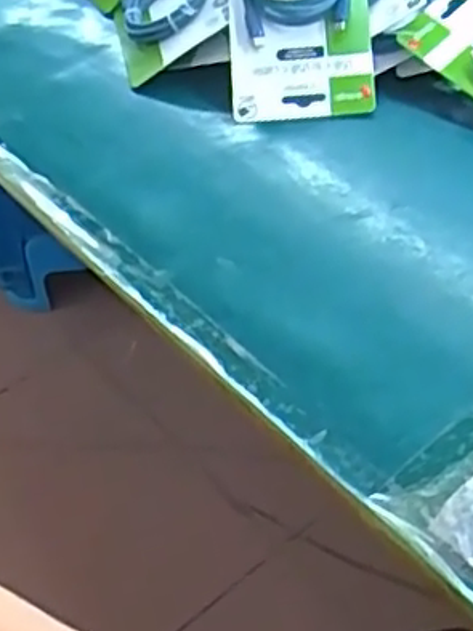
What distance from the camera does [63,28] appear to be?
2.474 ft

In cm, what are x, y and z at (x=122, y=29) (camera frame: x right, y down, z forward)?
(-9.1, -22.9, 72.2)

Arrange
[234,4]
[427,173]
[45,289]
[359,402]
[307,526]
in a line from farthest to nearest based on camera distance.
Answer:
[45,289] > [307,526] > [234,4] > [427,173] > [359,402]

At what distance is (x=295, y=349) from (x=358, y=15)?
27.6cm

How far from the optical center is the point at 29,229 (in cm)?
138.8

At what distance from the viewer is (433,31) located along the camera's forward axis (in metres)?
0.63

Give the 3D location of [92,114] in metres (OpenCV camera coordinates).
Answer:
(-0.106, -0.147, 0.662)

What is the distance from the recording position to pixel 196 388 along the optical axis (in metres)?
1.33

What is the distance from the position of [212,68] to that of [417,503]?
37.8cm

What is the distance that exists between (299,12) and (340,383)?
302mm

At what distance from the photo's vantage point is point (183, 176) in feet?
1.95

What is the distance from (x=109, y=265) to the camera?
1.806 feet

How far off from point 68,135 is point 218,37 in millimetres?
130

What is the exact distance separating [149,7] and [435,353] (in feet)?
1.29

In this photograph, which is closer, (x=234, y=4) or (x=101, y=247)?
(x=101, y=247)

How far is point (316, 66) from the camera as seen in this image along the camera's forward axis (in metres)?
0.63

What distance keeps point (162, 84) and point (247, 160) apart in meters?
0.12

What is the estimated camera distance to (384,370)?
1.545 ft

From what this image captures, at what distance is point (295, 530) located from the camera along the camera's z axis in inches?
48.22

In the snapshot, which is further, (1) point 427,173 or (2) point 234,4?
(2) point 234,4

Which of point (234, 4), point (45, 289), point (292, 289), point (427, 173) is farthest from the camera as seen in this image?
point (45, 289)

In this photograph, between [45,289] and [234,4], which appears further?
[45,289]

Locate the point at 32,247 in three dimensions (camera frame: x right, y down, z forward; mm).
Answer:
(-322, -108, 1430)
